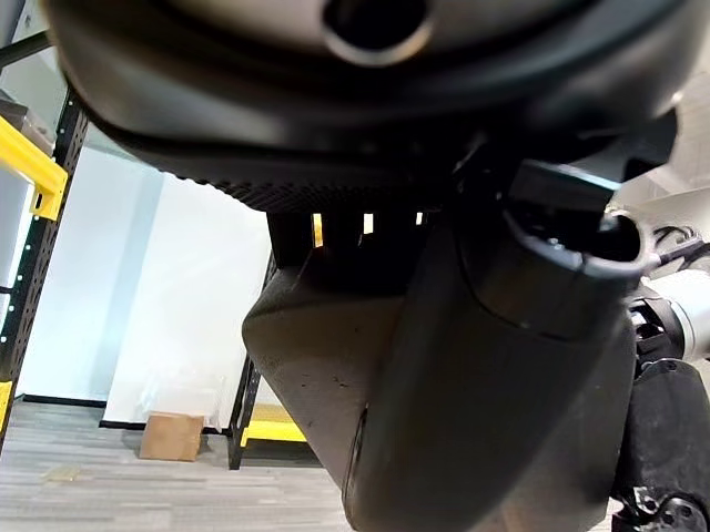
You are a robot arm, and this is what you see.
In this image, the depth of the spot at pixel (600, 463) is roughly 0.110 meters.
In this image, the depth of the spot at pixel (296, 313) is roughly 0.094 meters.
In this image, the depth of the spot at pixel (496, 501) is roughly 0.077 meters.
